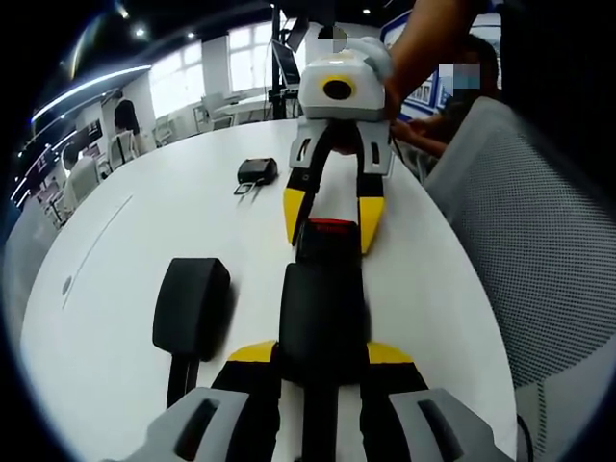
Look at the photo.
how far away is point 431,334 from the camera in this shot 0.119 m
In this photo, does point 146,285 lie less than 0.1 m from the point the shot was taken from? no
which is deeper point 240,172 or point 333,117 point 240,172
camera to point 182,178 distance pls 0.302 m
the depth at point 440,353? 0.108 m
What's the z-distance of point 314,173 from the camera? 0.182 m
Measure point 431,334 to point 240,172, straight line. 0.279 m
